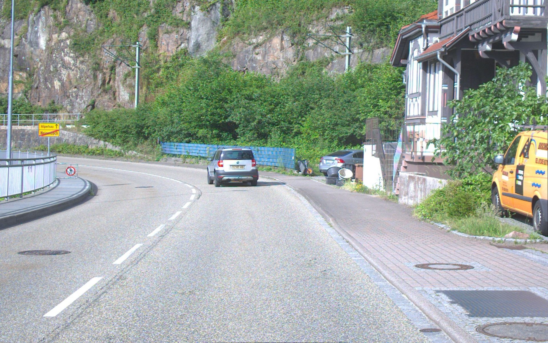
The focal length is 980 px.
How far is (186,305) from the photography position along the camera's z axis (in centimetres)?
1020

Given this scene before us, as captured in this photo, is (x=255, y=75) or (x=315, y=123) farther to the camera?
(x=255, y=75)

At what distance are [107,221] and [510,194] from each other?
8.96 metres

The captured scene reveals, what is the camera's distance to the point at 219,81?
69.2 meters

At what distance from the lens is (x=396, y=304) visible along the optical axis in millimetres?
10202

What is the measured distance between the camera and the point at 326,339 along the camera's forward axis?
27.2 feet

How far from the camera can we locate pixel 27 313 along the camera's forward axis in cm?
960

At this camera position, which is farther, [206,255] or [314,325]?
[206,255]

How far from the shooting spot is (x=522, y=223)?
678 inches

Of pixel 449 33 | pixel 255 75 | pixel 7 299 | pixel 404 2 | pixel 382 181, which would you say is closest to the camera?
pixel 7 299

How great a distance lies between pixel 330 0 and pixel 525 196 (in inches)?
2460

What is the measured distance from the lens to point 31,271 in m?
13.0

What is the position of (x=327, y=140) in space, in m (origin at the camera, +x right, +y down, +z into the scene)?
(3.31, -1.61, 58.15)

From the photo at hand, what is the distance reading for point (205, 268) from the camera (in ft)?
44.2

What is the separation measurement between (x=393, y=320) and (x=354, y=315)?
1.60 feet

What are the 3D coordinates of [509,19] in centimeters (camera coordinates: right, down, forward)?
(585, -364, 2414)

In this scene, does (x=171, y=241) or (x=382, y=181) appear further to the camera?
(x=382, y=181)

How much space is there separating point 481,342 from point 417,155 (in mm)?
20727

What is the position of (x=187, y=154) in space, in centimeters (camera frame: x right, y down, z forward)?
(-587, -91, 6772)

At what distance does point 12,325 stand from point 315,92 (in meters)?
53.6

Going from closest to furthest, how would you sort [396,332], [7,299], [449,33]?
1. [396,332]
2. [7,299]
3. [449,33]

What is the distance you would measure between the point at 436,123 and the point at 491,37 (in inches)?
208

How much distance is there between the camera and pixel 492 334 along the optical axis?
839 cm
